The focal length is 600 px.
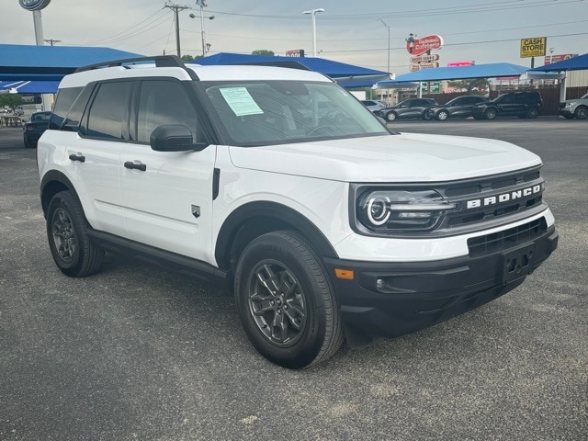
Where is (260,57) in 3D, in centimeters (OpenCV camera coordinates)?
(-110, -536, 1956)

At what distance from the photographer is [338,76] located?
27000 millimetres

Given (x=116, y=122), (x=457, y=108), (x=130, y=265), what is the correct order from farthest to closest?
(x=457, y=108) → (x=130, y=265) → (x=116, y=122)

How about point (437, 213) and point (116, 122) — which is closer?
point (437, 213)

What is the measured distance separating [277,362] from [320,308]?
0.59 metres

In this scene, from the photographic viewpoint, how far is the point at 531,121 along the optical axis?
34.2 meters

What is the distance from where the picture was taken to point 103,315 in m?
4.73

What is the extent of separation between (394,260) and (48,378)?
2236 millimetres

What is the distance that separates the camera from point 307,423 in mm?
3074

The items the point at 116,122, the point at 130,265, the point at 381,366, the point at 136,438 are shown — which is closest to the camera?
the point at 136,438

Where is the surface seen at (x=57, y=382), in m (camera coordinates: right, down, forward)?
(-1.43, 0.98, 3.59)

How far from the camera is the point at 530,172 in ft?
12.5

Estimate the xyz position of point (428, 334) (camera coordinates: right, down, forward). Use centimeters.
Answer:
(94, 80, 414)

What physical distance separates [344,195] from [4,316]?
3.17 m

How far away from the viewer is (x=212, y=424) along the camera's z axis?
10.1 ft

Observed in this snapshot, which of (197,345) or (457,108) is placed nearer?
(197,345)

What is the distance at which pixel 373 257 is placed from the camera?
123 inches

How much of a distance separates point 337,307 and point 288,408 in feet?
2.00

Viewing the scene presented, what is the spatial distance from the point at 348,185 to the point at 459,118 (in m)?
40.3

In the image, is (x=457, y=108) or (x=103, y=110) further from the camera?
(x=457, y=108)

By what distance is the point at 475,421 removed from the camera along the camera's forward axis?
9.98ft

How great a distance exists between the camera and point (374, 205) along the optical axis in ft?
10.4

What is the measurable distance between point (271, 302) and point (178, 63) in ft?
6.56
